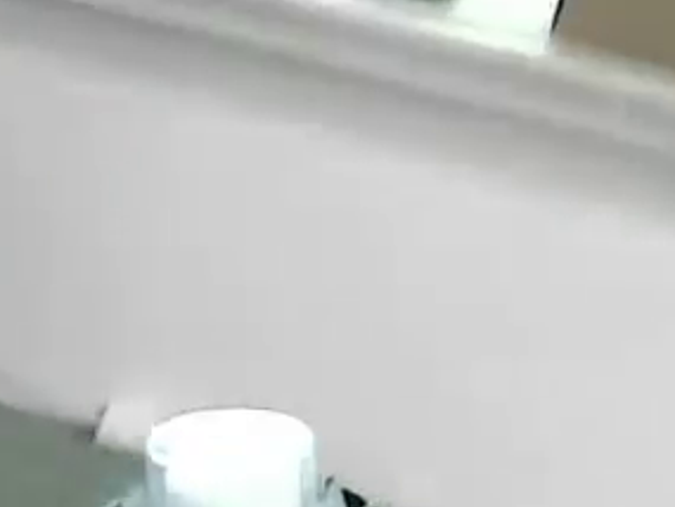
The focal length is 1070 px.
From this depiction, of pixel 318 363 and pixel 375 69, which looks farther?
pixel 318 363

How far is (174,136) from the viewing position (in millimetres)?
530

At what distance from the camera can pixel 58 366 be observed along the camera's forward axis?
580 mm

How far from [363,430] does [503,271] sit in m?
0.12

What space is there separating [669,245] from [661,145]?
0.168 feet

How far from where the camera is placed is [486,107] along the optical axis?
0.52m

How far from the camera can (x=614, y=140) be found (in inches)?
20.70

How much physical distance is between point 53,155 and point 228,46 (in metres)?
0.10

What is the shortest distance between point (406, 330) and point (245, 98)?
0.15 meters

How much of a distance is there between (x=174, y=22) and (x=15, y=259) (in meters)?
0.15

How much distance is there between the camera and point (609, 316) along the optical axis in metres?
0.56

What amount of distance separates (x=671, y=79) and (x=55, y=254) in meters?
0.31

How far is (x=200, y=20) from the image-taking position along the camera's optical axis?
0.51 meters

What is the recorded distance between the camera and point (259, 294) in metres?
0.56

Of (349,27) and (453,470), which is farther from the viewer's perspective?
(453,470)

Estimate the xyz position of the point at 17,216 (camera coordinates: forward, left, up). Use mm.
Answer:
(548, 166, 20)

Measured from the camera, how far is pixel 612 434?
586mm

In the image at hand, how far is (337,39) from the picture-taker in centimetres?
51.0

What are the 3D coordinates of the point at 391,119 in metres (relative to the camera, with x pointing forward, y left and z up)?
(0.524, -0.025, 0.063)

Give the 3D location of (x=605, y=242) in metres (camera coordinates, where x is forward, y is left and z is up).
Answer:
(0.545, -0.129, 0.004)

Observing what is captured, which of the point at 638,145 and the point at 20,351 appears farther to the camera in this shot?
the point at 20,351
